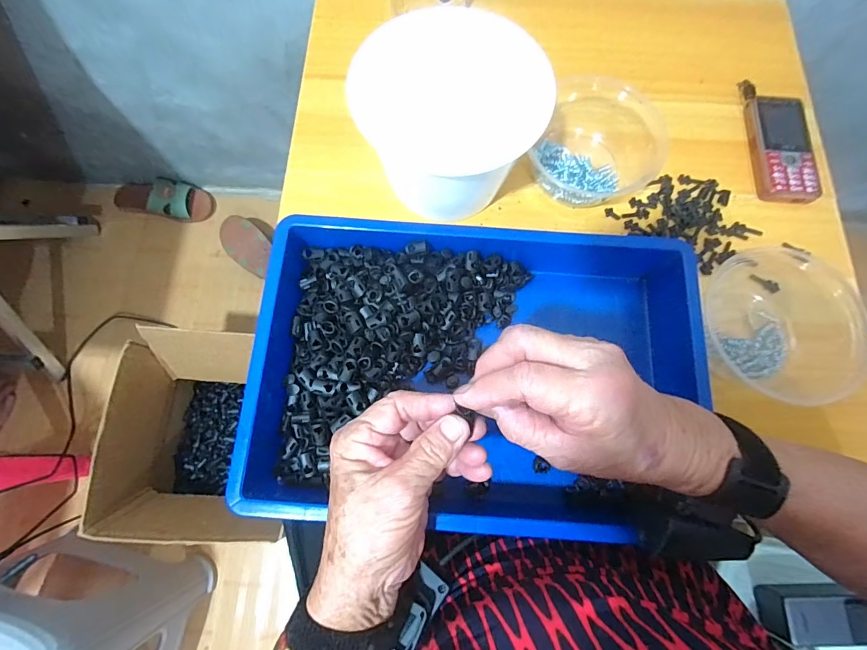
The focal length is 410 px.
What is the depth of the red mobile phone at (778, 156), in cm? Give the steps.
Edges: (772, 97), (791, 202)
True size parallel to the image plane ~ 11.9 cm
Apparent size = sqrt((791 - 772)**2 + (202 - 97)**2) = 107 px
Distance from the camera = focal length * true size / apparent size = 410 * 11.9 / 107 = 45.6 cm
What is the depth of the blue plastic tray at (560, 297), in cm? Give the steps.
Edges: (250, 363), (712, 396)
True size parallel to the image plane ~ 40.8 cm
Apparent size = sqrt((712 - 250)**2 + (396 - 363)**2) = 463 px
Distance from the camera = focal length * true size / apparent size = 410 * 40.8 / 463 = 36.1 cm
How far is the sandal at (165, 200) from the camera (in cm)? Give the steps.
Edges: (117, 189), (216, 209)
True size parallel to the image plane ~ 23.9 cm
Apparent size = sqrt((216 - 117)**2 + (209 - 189)**2) = 101 px
Distance from the camera = focal length * true size / apparent size = 410 * 23.9 / 101 = 97.0 cm
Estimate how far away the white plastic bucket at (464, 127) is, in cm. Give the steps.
Edges: (447, 5), (447, 223)
True size parallel to the image plane ~ 21.0 cm
Apparent size = 223 - 5 = 218 px
Distance from the camera = focal length * true size / apparent size = 410 * 21.0 / 218 = 39.5 cm
